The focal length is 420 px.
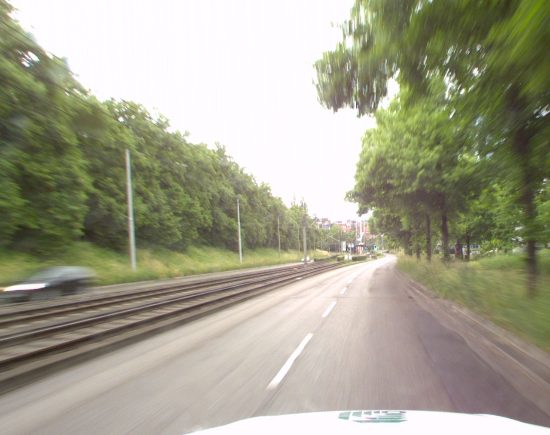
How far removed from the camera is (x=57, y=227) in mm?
31415

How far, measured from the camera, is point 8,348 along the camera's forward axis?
8.84m

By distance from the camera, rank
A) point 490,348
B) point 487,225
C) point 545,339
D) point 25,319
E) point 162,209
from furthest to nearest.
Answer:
point 487,225
point 162,209
point 25,319
point 490,348
point 545,339

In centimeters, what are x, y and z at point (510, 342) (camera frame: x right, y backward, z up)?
(371, -581, -193)

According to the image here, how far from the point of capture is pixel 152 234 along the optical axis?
47.7 m

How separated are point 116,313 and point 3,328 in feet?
9.45

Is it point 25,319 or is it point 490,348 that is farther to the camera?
point 25,319

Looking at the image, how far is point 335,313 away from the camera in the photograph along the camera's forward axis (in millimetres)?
10737

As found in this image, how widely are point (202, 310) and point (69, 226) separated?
21504 millimetres

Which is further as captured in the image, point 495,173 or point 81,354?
point 495,173

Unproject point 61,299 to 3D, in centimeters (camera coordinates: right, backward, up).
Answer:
(-867, -1989, -353)

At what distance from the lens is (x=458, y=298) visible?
1002 cm

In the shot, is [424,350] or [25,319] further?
[25,319]

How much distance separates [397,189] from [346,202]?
311 cm

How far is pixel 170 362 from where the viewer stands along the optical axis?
255 inches

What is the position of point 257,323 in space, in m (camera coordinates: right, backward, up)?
(-0.32, -9.88, -2.45)

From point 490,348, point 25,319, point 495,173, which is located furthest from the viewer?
point 495,173

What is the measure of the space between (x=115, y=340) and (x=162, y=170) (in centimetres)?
4625

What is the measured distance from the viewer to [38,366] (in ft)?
20.7

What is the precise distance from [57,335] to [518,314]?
9.43 metres

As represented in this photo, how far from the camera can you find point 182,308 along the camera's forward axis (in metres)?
14.7

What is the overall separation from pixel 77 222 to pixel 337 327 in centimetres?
2749

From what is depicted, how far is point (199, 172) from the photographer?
62.6m
